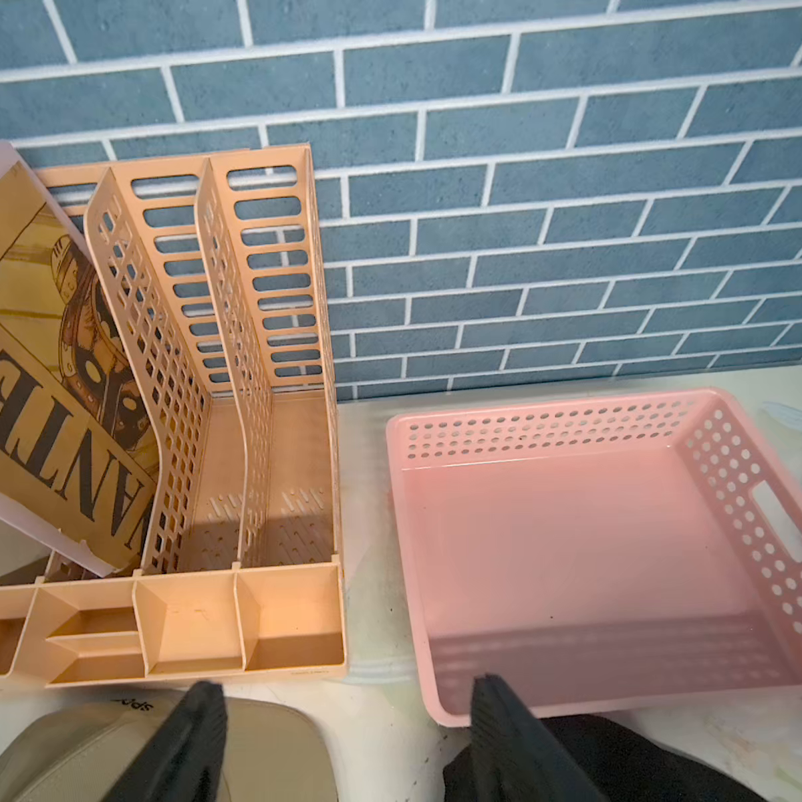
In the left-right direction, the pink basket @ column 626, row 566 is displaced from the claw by 270 millimetres right.
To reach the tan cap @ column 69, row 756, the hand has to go left.
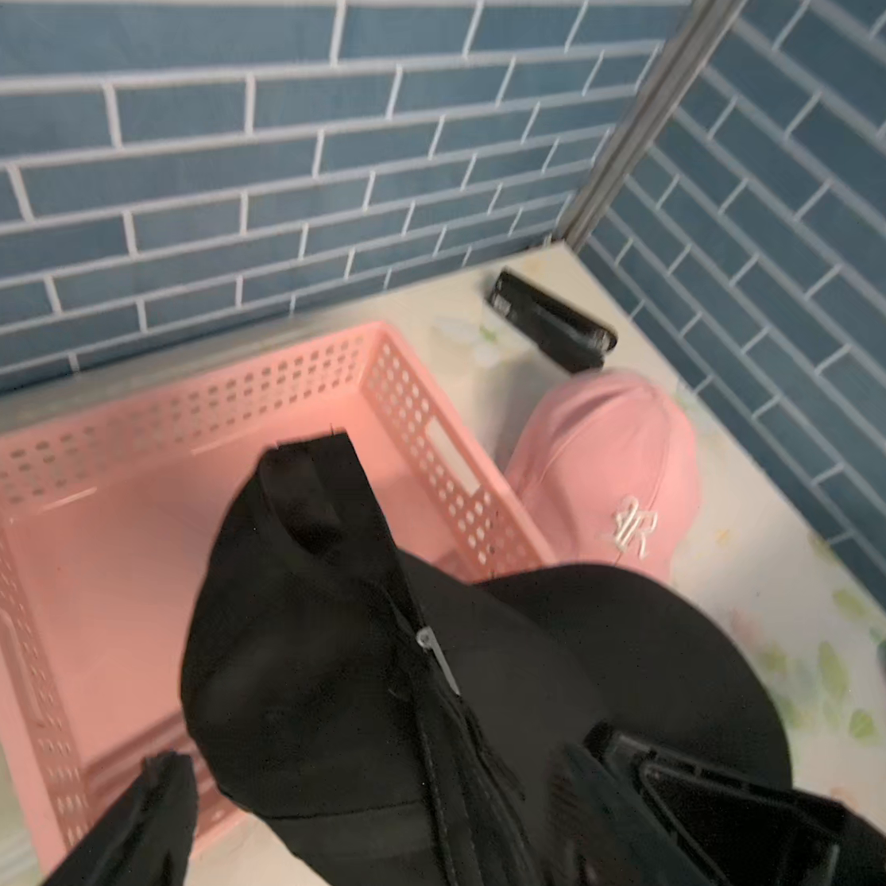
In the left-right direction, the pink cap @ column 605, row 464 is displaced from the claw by 192 millimetres right.
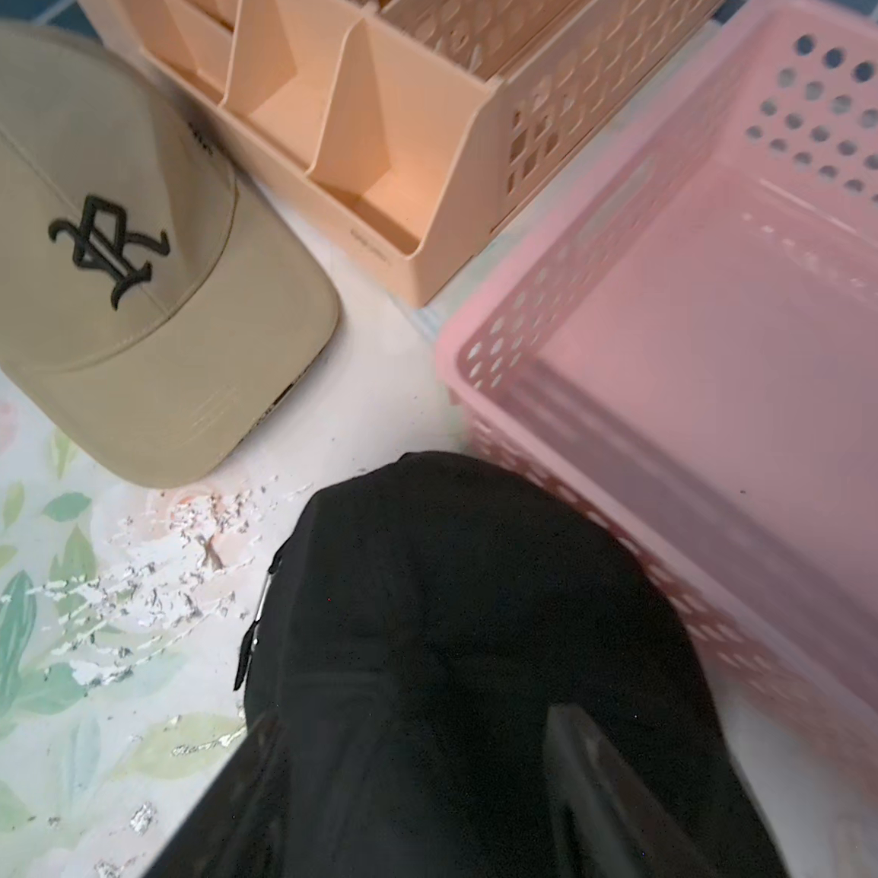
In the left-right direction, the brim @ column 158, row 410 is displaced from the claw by 136 millimetres left.
